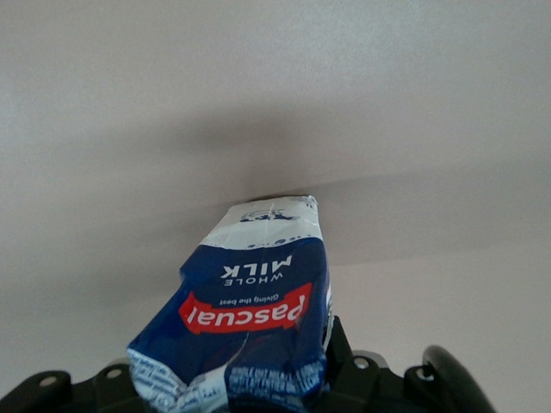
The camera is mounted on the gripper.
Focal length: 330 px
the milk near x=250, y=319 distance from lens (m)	0.116
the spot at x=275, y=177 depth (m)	0.282
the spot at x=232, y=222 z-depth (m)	0.220
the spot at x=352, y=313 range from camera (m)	0.328
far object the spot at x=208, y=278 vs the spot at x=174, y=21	spot at x=174, y=21
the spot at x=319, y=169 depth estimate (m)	0.278
